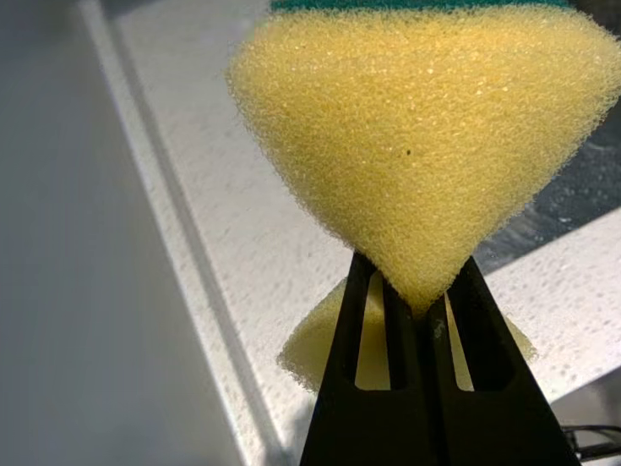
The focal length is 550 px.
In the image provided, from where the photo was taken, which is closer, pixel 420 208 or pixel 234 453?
pixel 420 208

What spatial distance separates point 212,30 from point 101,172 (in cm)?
22.9

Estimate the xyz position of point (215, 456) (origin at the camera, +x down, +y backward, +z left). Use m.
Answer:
(0.121, -0.302, 0.051)

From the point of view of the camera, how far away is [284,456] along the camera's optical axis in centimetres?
36.2

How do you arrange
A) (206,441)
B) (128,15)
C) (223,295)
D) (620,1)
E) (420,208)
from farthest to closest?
(620,1)
(128,15)
(223,295)
(206,441)
(420,208)

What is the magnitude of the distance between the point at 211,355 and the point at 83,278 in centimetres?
13.2

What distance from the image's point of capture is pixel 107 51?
467 millimetres

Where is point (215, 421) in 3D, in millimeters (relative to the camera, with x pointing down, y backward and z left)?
(111, -328, 55)

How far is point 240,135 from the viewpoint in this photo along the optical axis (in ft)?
1.54

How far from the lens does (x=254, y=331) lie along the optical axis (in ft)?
1.34

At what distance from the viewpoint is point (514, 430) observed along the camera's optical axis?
0.07 m

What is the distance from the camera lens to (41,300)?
0.698 ft

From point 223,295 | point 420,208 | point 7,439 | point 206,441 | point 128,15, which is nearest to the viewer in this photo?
point 420,208

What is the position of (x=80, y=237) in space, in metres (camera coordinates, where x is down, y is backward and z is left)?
(0.002, -0.271, 0.108)

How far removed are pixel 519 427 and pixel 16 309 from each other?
0.18 meters

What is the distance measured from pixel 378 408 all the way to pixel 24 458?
0.13 meters

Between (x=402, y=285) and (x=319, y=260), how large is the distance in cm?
32.9

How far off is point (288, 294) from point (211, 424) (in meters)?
0.12

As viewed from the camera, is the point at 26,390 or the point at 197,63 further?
the point at 197,63

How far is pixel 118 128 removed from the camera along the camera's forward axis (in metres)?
0.42

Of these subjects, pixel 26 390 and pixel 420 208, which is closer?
pixel 420 208

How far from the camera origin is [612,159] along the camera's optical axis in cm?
64.3

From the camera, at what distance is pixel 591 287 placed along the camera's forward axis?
1.227ft
